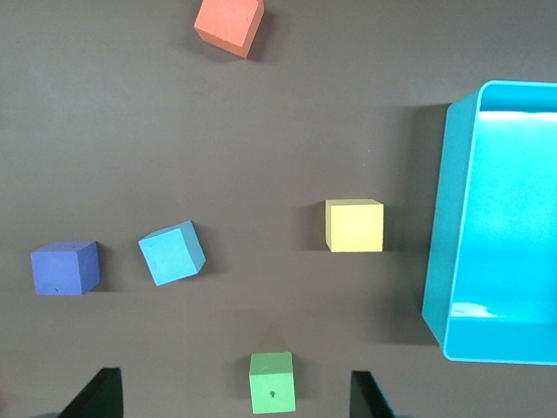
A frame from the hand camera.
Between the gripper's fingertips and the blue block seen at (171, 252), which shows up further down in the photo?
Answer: the gripper's fingertips
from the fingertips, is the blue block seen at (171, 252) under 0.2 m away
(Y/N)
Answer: N
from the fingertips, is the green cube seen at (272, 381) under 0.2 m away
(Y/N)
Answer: N
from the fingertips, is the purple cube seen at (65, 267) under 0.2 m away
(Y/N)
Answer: N
